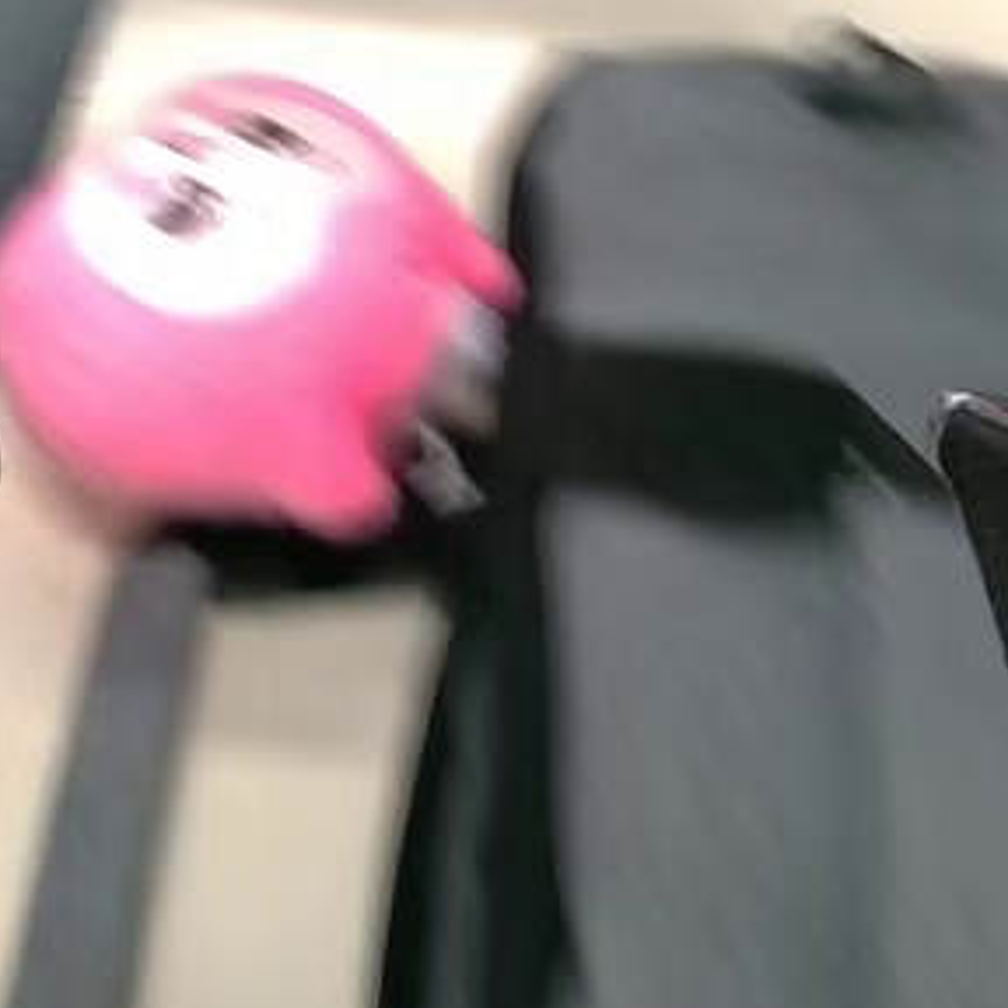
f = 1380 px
(1) Width of the pink plush toy please.
Options: 74 millimeters | 45 millimeters
Solution: 74 millimeters
(2) How far off is the pink plush toy from whoever took this picture?
Options: 216 millimeters | 424 millimeters
Solution: 216 millimeters
